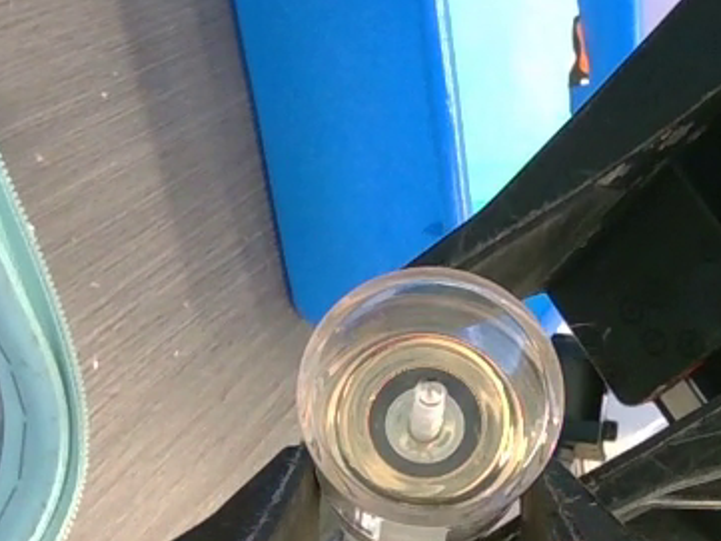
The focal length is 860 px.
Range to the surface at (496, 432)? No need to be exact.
~11 cm
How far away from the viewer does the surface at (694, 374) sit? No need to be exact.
~20 cm
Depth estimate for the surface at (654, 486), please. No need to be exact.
~15 cm
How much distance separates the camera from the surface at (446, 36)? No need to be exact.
~37 cm
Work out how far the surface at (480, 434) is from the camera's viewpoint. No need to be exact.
~11 cm
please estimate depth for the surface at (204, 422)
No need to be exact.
~43 cm
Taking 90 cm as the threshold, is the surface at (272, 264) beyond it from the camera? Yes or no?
no
